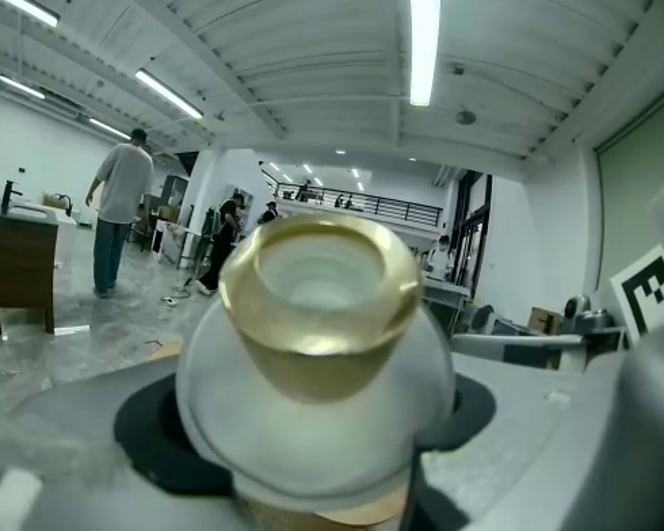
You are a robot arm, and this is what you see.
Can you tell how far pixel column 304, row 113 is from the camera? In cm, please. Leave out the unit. 233.5
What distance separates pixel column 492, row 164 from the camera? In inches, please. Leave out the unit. 84.7
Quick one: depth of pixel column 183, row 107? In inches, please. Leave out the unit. 73.9
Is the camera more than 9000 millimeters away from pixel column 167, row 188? nope
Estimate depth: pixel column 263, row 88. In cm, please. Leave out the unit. 190.2
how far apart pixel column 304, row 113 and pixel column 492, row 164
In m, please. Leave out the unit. 2.630
